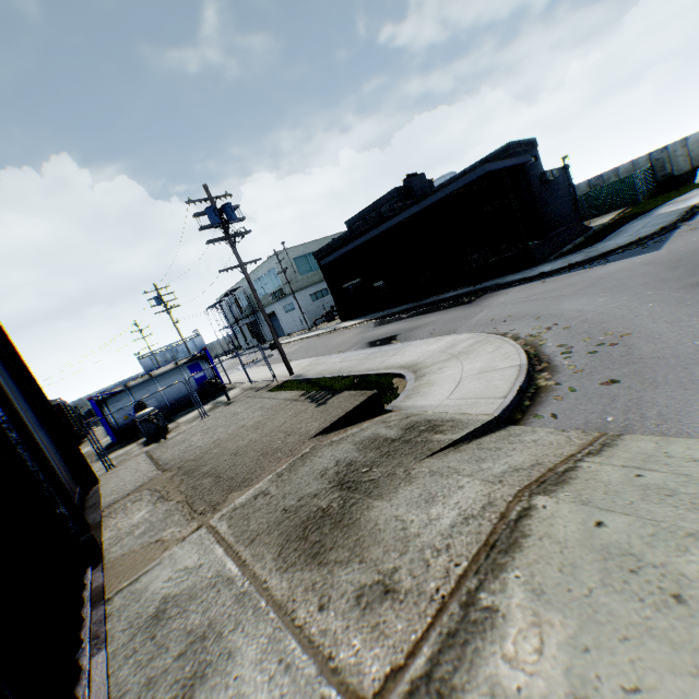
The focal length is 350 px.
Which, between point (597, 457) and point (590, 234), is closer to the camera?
point (597, 457)

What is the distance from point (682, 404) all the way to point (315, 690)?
5599 millimetres

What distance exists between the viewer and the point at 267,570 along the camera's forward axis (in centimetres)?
396

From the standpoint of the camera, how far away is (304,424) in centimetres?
826

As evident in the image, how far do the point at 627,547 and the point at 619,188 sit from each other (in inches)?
1453

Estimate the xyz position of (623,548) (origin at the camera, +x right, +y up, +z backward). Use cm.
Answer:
(203, -148, -260)

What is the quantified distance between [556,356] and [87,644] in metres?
9.07

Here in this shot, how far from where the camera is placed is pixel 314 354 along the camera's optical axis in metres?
23.3

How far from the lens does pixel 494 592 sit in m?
2.68

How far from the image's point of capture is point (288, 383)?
16047 mm

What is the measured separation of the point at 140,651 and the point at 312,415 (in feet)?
17.7

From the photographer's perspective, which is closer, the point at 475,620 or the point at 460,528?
the point at 475,620

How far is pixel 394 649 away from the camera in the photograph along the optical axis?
2.58m

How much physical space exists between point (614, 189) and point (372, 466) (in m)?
36.3

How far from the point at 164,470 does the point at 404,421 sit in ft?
22.1

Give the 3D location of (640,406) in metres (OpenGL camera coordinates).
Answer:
(4.26, -0.84, -5.11)

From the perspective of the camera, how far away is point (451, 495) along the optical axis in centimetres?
390

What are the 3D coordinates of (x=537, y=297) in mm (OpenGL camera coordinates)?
(7273, 2003, -13492)

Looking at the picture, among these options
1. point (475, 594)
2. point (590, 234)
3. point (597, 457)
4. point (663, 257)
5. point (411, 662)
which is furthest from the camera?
point (590, 234)

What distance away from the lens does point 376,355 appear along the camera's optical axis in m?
14.4

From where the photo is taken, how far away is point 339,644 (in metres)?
2.79

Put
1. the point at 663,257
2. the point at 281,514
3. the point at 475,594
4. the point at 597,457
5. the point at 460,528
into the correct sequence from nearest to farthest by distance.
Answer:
the point at 475,594 → the point at 460,528 → the point at 597,457 → the point at 281,514 → the point at 663,257

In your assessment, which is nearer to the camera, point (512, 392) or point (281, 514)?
point (281, 514)
